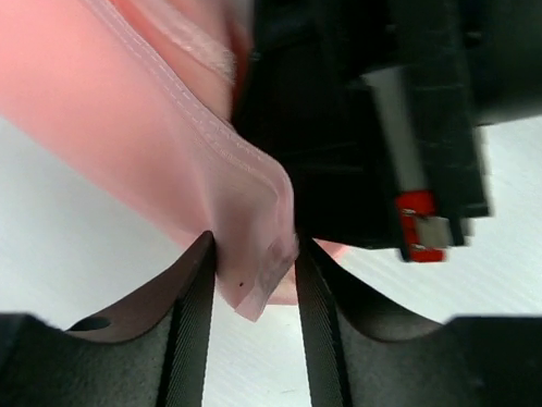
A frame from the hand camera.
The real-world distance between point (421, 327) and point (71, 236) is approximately 16 centimeters.
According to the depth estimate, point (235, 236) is 15 centimeters from the camera.
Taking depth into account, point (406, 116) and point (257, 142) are 6 centimeters apart.
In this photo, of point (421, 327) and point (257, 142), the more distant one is point (257, 142).
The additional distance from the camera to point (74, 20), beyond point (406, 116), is 6 centimeters.
